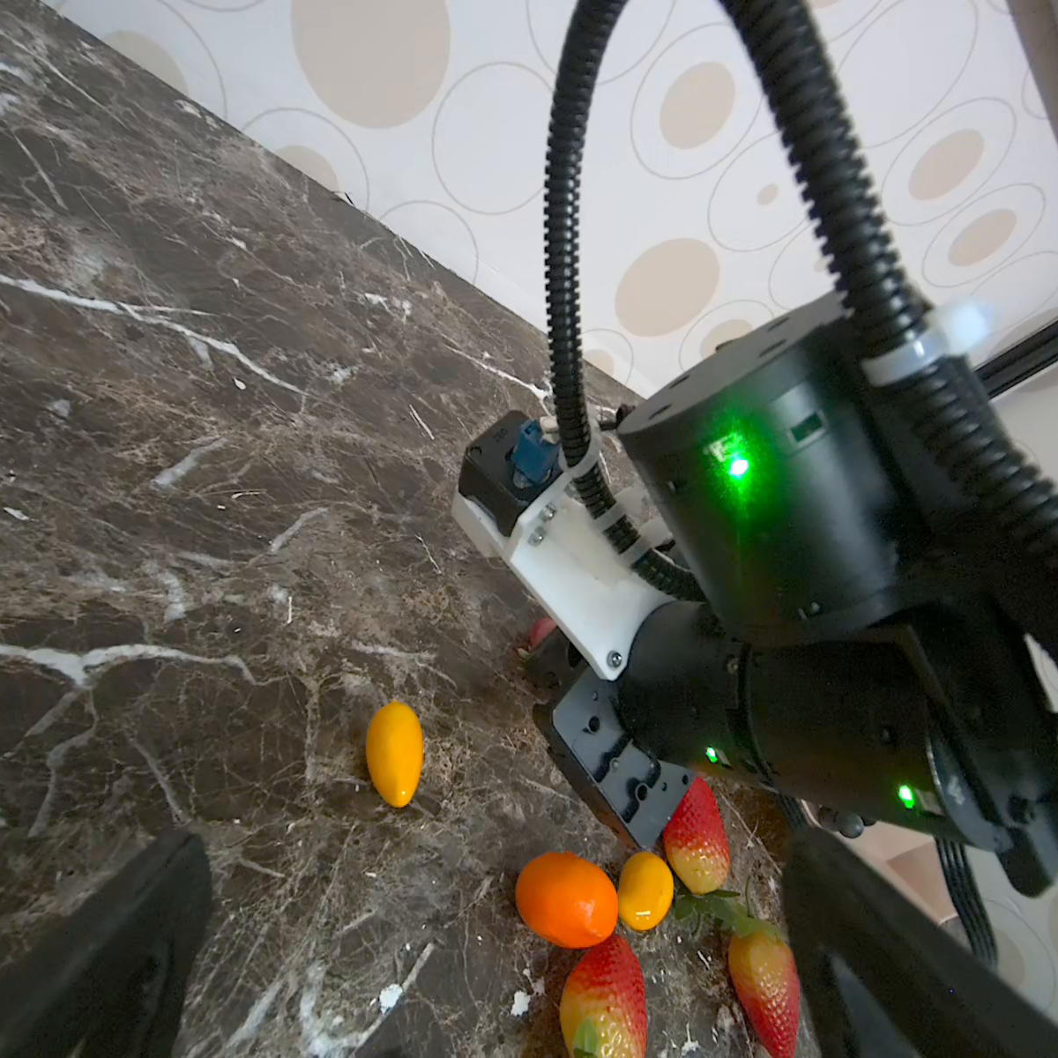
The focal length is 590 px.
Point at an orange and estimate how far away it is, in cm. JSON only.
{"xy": [567, 897], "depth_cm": 24.9}
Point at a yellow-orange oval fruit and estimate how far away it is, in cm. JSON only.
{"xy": [397, 733], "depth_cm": 24.6}
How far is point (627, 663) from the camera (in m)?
0.217
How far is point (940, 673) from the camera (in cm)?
12.9
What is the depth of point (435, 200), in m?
0.494
